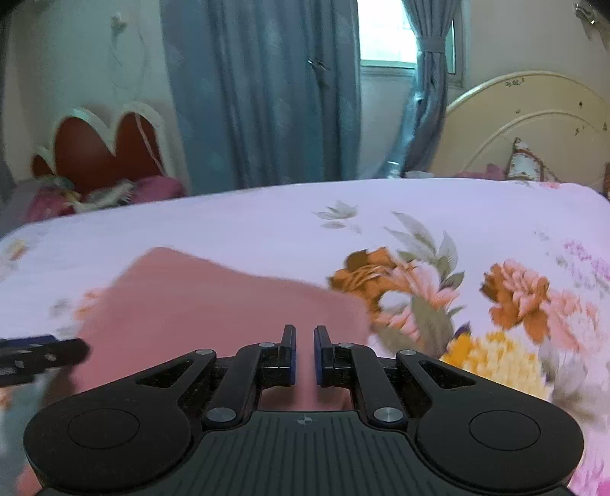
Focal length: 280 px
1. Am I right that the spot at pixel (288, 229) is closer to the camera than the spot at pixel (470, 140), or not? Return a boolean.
True
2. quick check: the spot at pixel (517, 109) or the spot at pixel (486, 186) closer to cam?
The spot at pixel (486, 186)
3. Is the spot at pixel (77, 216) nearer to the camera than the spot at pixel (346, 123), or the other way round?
The spot at pixel (77, 216)
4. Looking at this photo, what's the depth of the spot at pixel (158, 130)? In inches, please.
45.7 inches
